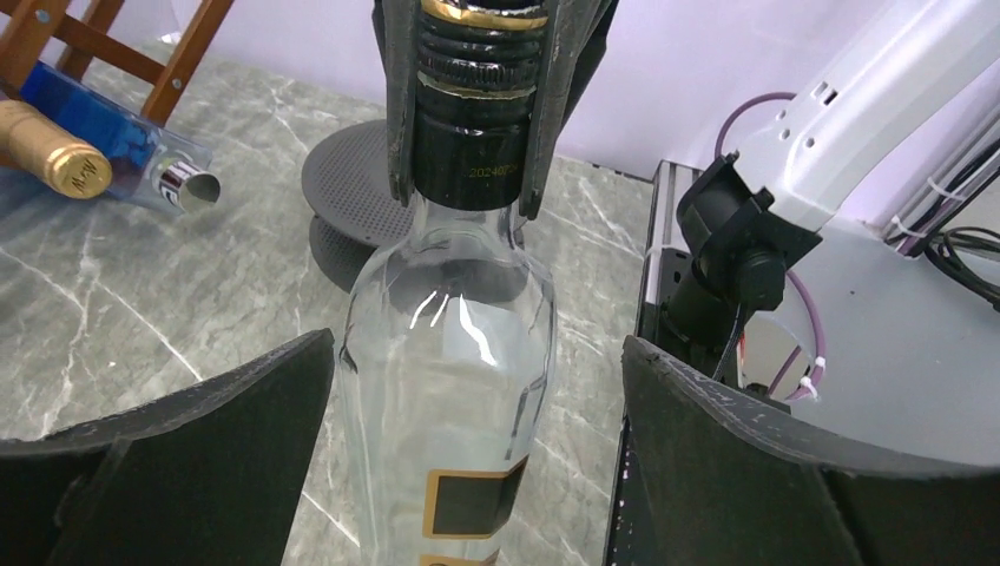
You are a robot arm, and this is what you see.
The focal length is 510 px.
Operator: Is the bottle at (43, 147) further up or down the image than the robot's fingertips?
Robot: Up.
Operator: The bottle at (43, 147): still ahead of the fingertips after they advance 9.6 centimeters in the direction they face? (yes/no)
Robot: Yes.
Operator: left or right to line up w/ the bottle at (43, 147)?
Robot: Left.
